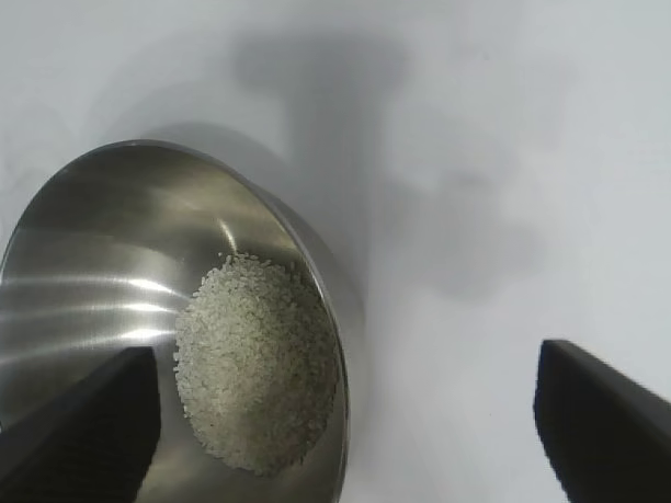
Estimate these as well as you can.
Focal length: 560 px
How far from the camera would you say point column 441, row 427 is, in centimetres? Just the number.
27.1
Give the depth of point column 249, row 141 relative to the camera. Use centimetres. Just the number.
31.4
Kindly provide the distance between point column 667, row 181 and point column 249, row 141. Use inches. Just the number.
8.0
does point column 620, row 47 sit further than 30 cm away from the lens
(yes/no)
No.
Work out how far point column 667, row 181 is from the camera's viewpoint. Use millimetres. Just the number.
235
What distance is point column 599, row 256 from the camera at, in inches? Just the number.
9.6
